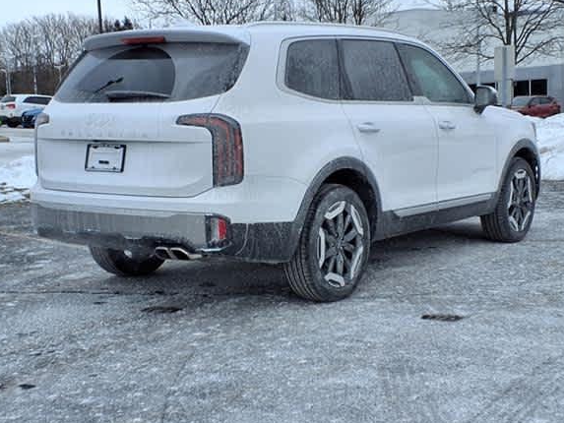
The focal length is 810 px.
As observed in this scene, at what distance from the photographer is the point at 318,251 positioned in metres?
4.99

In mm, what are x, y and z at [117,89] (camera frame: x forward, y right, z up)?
(4865, -989, 738)

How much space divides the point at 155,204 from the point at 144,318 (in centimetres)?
83

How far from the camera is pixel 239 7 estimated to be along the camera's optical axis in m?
36.6

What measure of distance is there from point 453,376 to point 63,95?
9.98 ft

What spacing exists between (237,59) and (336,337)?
1684mm

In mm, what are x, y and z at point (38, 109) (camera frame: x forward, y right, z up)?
(42812, -12863, 5391)

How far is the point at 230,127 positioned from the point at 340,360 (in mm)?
1400

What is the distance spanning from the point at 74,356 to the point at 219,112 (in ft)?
5.01

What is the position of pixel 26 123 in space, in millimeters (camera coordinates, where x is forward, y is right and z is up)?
(43323, -13699, 4716)

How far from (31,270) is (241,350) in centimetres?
308

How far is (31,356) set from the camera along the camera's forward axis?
435 cm

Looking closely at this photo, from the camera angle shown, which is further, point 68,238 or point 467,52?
point 467,52

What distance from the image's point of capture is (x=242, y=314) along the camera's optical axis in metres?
4.97

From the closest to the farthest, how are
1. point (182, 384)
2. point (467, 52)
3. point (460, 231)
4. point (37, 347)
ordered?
point (182, 384), point (37, 347), point (460, 231), point (467, 52)

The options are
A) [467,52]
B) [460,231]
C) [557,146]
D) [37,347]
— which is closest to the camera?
[37,347]

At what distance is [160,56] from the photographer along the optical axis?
15.7 feet

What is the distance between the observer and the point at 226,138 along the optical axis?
4431mm

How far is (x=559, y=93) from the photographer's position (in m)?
49.5

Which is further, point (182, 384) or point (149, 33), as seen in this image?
point (149, 33)

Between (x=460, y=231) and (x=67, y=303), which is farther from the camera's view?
(x=460, y=231)

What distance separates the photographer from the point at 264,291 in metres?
5.53

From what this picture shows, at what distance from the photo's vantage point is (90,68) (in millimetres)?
5183
